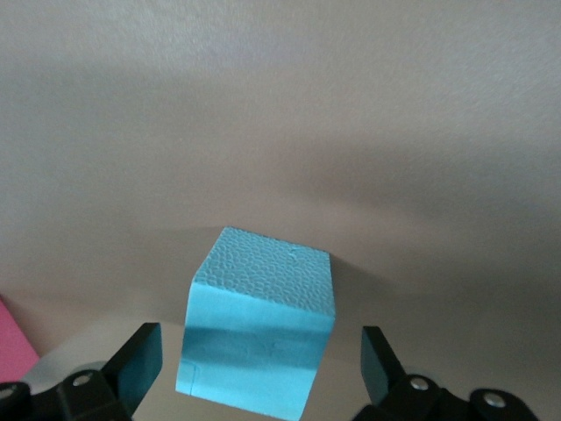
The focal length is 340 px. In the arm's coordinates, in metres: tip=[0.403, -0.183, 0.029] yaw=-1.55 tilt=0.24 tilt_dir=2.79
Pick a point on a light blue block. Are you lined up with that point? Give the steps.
Light blue block: at (258, 325)
Spot straight below the gripper: (261, 342)
Error right in the image ≈ 0.003 m
Error up in the image ≈ 0.026 m
Image right, in the arm's axes = (cos(yaw), sin(yaw)) = (cos(-1.55), sin(-1.55)) = (0.021, -1.000)
Image up, in the arm's axes = (-sin(yaw), cos(yaw)) = (1.000, 0.021)
Move = error right × image right + error up × image up = 0.003 × (0.021, -1.000) + 0.026 × (1.000, 0.021) = (0.026, -0.002) m
New position = tip + move = (0.403, -0.183) + (0.026, -0.002) = (0.429, -0.185) m
Distance to move = √(0.026² + (-0.002)²) = 0.026 m
Lined up (within 0.02 m)? 0.026 ≥ 0.02, so no
